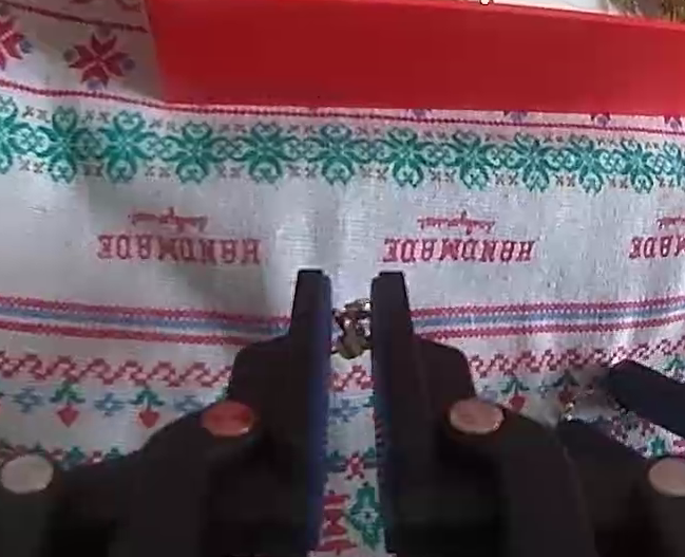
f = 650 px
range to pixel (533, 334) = 6.5 inches
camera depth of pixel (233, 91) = 5.8 inches
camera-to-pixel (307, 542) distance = 2.9 inches
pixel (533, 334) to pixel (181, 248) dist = 3.6 inches
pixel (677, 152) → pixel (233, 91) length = 5.1 inches
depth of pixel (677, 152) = 6.9 inches
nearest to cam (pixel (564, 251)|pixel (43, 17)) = Pixel (43, 17)
